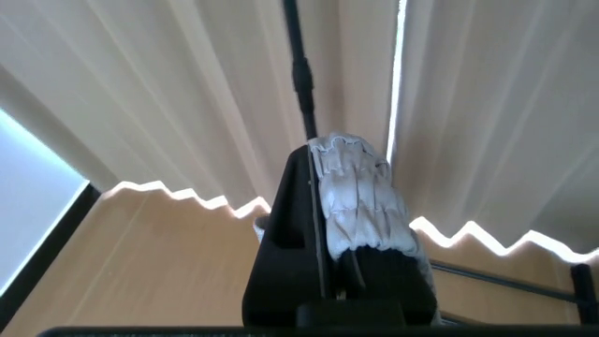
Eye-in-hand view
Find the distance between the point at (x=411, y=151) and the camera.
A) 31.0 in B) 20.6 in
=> A
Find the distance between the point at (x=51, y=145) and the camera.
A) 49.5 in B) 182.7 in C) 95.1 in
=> A
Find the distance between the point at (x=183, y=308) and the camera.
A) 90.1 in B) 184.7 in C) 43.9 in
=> C
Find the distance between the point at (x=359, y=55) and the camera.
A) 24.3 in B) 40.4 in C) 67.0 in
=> A
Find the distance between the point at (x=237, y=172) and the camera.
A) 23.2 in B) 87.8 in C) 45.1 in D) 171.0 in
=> C
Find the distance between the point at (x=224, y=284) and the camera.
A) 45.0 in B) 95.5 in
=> A
